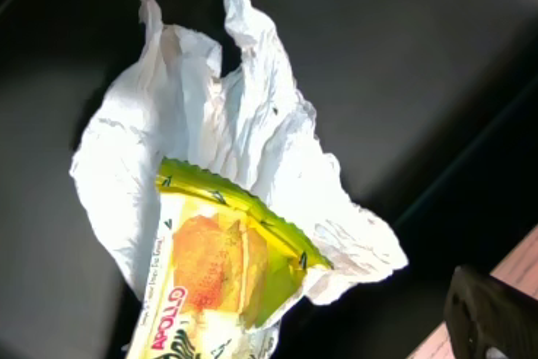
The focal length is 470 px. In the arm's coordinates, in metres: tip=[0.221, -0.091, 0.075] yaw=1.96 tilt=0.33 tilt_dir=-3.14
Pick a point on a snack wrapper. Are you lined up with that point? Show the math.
Snack wrapper: at (232, 261)
Spot straight below the gripper: (186, 246)
Error right in the image ≈ 0.013 m
Error up in the image ≈ -0.007 m
Image right, in the arm's axes = (cos(yaw), sin(yaw)) = (cos(1.96), sin(1.96)) = (-0.379, 0.925)
Image up, in the arm's axes = (-sin(yaw), cos(yaw)) = (-0.925, -0.379)
Move = error right * image right + error up * image up = 0.013 * (-0.379, 0.925) + (-0.007) * (-0.925, -0.379) = (0.002, 0.015) m
Goal = tip + move = (0.221, -0.091) + (0.002, 0.015) = (0.223, -0.076) m
Length of the move = sqrt(0.002^2 + 0.015^2) = 0.015 m
Lined up (within 0.02 m)? 0.015 < 0.02, so yes
